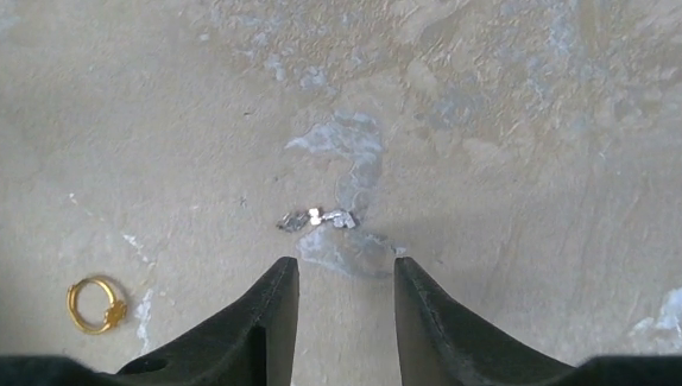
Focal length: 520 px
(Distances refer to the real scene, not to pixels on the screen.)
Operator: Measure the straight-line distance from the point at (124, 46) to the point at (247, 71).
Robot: approx 5 cm
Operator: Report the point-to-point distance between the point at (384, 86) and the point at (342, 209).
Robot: Around 4 cm, point to point.
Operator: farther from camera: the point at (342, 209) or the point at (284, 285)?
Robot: The more distant is the point at (342, 209).
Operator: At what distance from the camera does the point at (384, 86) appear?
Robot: Depth: 18 cm.
